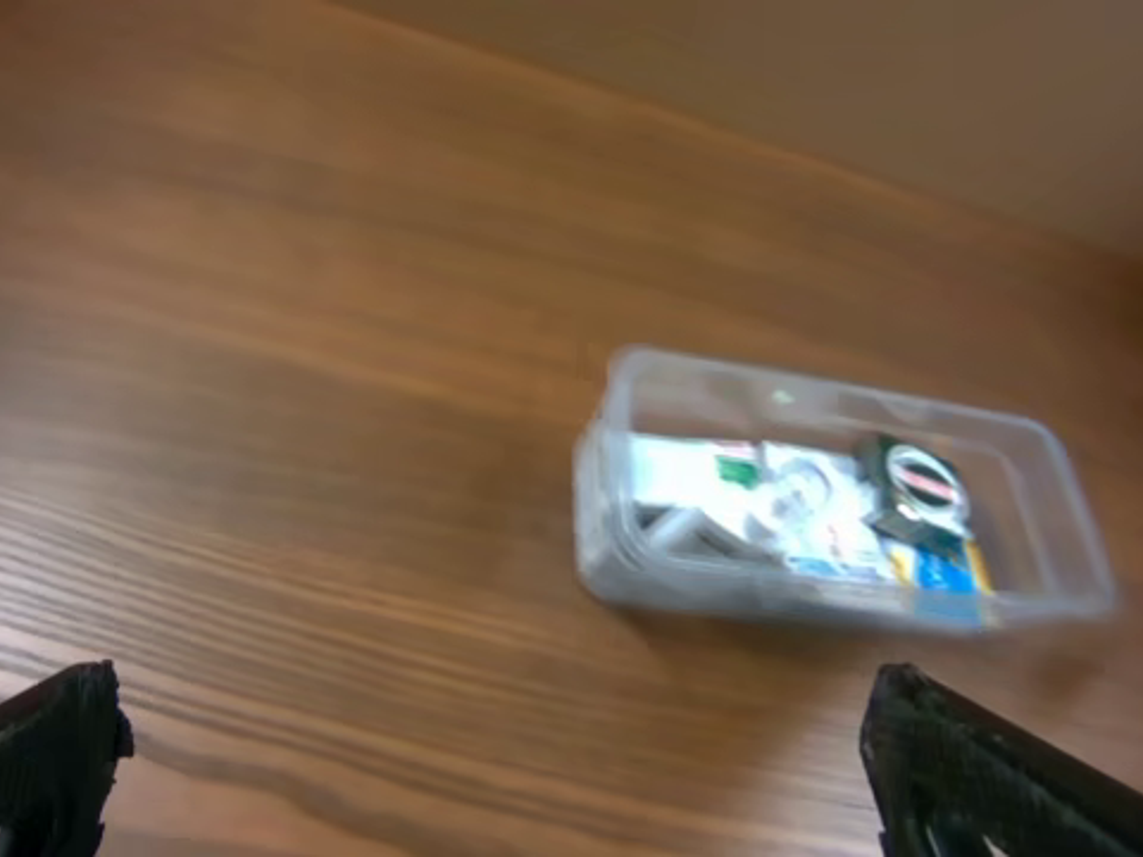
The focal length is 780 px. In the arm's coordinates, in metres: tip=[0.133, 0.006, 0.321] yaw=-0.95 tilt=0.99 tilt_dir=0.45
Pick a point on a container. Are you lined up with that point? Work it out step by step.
Container: at (677, 393)
Going straight down, the gripper lands at: (321, 824)
Error right in the picture ~ 0.185 m
Error up in the picture ~ 0.239 m
Picture right, in the arm's axes = (cos(yaw), sin(yaw)) = (cos(-0.95), sin(-0.95)) = (0.582, -0.813)
Picture up, in the arm's axes = (-sin(yaw), cos(yaw)) = (0.813, 0.582)
Move = error right * picture right + error up * picture up = 0.185 * (0.582, -0.813) + 0.239 * (0.813, 0.582) = (0.302, -0.011) m
Goal = tip + move = (0.133, 0.006) + (0.302, -0.011) = (0.435, -0.005) m
Length of the move = sqrt(0.302**2 + (-0.011)**2) = 0.302 m
Lined up (within 0.02 m)? 0.302 >= 0.02, so no
